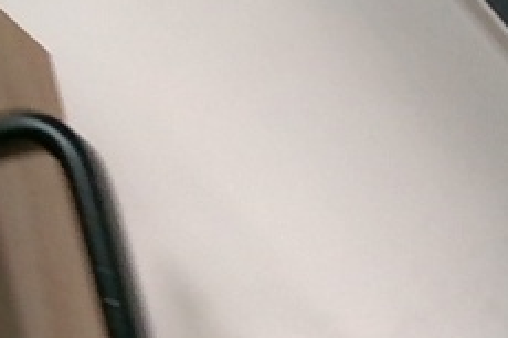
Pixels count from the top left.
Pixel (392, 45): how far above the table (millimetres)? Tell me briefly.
Pixel (392, 45) is 0 mm above the table.
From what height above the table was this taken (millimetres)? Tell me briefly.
The camera is 443 mm above the table.
